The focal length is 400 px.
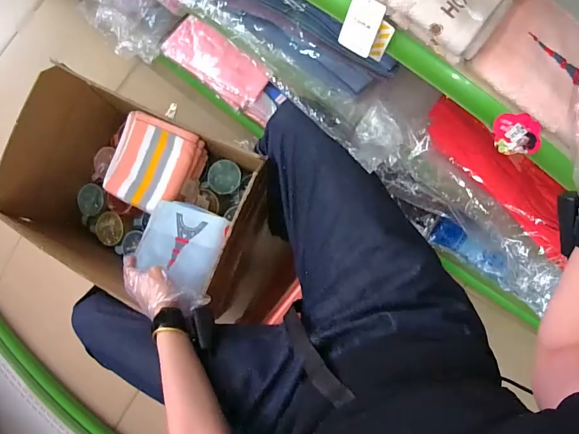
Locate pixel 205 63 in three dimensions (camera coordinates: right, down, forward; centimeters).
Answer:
(-20.7, -34.9, 86.5)

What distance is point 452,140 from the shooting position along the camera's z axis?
23.37 inches

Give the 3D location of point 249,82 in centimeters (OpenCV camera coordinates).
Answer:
(-9.5, -29.5, 84.5)

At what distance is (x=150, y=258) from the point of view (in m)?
0.701

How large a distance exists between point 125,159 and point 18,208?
0.310m

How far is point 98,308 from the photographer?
1.997 feet

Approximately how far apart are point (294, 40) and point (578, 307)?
537 mm

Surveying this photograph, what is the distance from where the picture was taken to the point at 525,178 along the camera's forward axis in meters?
0.560

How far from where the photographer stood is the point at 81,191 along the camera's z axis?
3.146ft

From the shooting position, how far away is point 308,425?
0.416 m

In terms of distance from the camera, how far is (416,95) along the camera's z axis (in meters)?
0.616

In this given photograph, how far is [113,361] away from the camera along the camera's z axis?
55.5cm

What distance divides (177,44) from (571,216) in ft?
2.873

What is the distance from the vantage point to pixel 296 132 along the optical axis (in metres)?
0.594

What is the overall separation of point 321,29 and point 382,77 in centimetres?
12.6

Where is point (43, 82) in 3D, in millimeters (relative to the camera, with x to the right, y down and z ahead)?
(-505, -236, 644)

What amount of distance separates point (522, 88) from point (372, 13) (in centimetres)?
17.6
